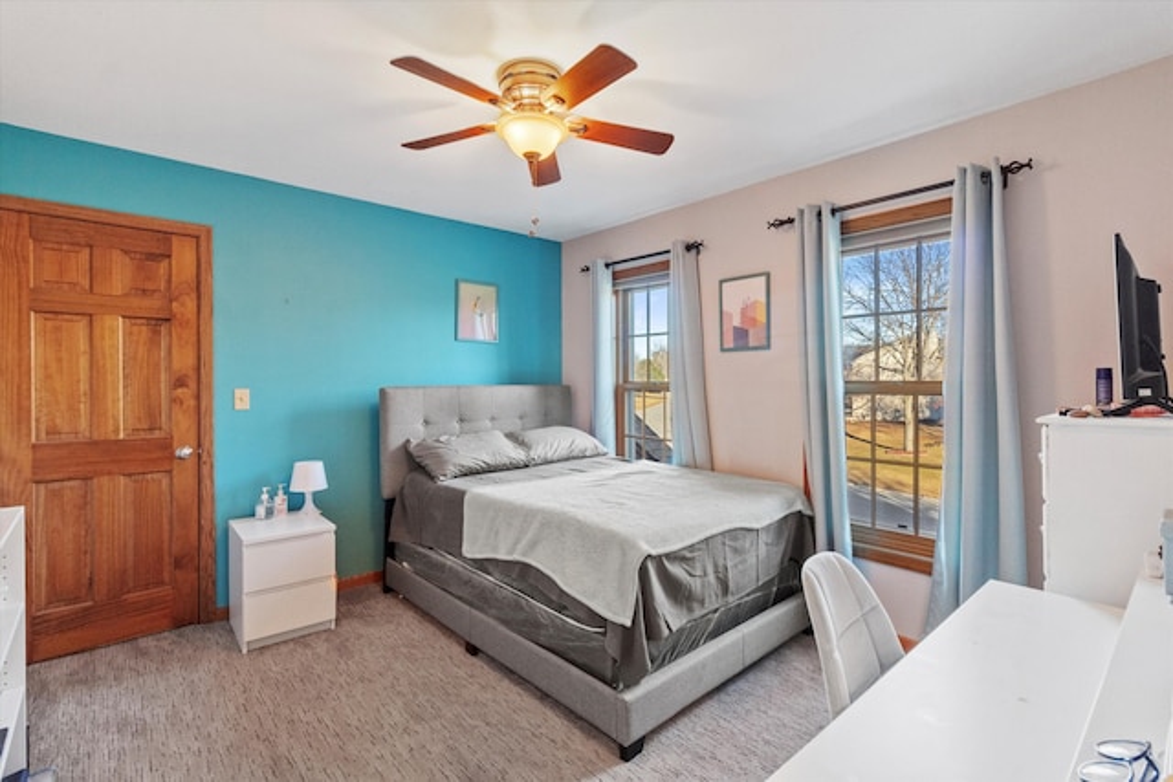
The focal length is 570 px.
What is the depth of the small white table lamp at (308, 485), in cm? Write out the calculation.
Endpoints: (309, 460), (309, 515)
Actual size ≈ 30.8 cm
Size in the image = 515 - 460 = 55 px
Depth = focal length * actual size / size in the image = 570 * 30.8 / 55 = 319.2 cm
